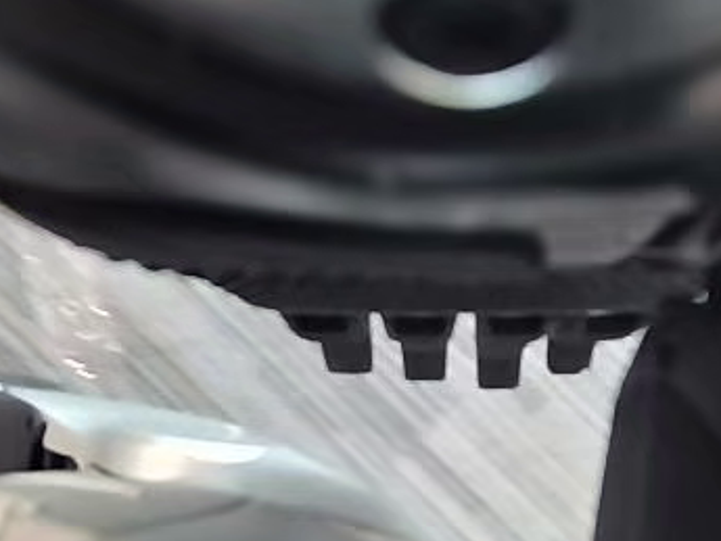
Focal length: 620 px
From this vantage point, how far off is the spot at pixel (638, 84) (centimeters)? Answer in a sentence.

Its depth is about 4.2 centimeters.

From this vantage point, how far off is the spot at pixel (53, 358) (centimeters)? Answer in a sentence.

Its depth is about 61.1 centimeters.

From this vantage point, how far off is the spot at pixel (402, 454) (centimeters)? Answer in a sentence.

Its depth is about 60.0 centimeters.

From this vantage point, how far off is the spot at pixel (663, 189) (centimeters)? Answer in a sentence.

Its depth is about 4.6 centimeters.

